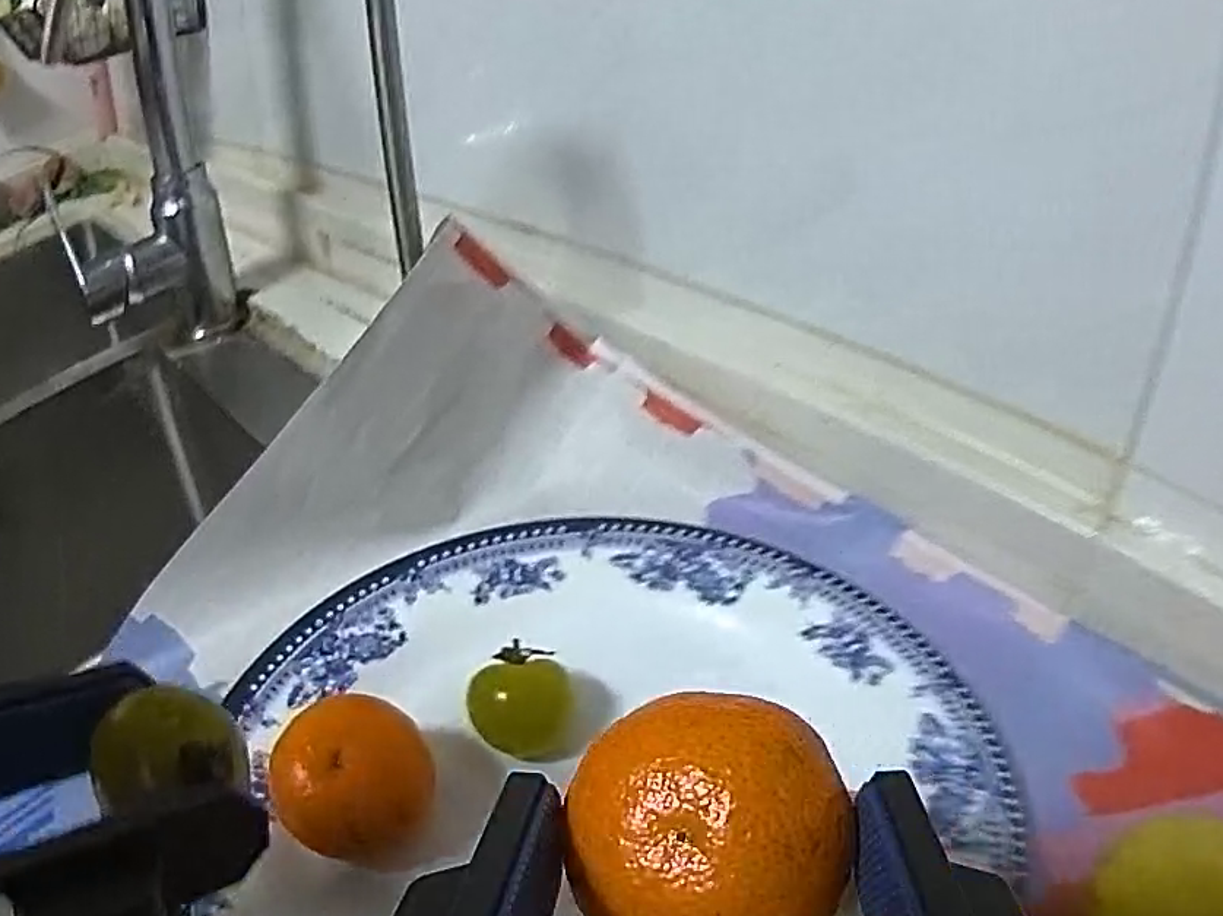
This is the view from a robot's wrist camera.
(1) The big orange at pixel (706, 831) is fixed in place. Closer to the camera or farther from it: which way does the plate at pixel (965, 716) have to go to reach it?
Solution: closer
(2) Relative to the big orange at pixel (706, 831), which way is the small green tomato at pixel (519, 709) in the photo: right or left?
Solution: left
(3) For the plate at pixel (965, 716) to end up at the small green tomato at pixel (519, 709), does it shift right or left?
Solution: left
